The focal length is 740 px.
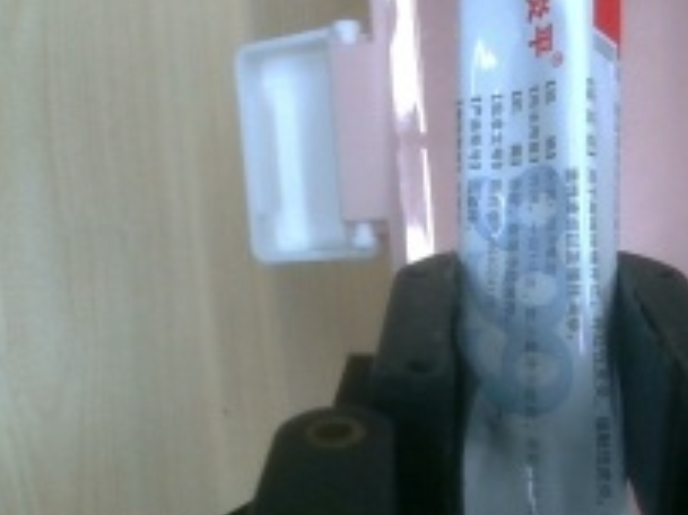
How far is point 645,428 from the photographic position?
7.7cm

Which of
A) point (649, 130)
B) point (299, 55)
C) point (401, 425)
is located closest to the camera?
point (401, 425)

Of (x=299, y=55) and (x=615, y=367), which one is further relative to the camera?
(x=299, y=55)

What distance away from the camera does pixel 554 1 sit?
0.282 feet

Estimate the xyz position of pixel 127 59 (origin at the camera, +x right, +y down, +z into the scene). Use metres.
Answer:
(-0.071, -0.066, 0.262)

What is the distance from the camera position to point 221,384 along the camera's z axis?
0.881 feet

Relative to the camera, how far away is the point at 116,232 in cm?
26.6

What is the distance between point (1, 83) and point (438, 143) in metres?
0.146

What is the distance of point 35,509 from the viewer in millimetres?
271

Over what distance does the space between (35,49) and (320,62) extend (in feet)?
0.500

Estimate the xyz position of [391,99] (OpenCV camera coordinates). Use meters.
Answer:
(0.009, -0.029, 0.135)

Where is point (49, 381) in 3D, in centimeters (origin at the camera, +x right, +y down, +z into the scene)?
(-9.8, 4.2, 26.9)

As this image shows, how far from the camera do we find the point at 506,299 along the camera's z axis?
89mm

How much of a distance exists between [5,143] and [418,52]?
14.1cm

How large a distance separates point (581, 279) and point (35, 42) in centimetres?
23.1

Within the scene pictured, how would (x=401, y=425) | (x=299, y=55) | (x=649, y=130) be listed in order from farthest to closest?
(x=649, y=130), (x=299, y=55), (x=401, y=425)

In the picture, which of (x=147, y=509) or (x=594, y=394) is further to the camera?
(x=147, y=509)

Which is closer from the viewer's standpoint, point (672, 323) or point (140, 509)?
point (672, 323)

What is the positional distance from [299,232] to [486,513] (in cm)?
7.9

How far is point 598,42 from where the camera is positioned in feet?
0.286

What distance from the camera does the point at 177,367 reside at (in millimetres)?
268

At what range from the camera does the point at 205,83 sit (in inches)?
10.32

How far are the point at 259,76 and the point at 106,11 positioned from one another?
0.425ft
